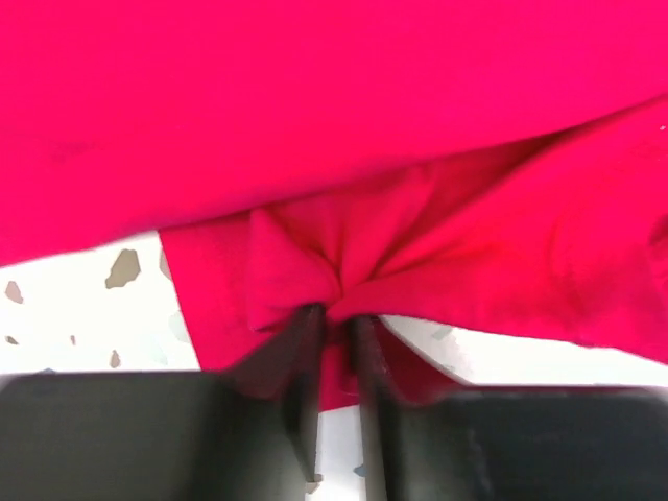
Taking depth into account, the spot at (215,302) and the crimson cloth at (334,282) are 1.9 inches apart.
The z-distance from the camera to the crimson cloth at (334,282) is 5.5 inches.
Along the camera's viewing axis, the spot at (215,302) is 6.1 inches out.
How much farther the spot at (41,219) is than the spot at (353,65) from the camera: 1.0 inches.
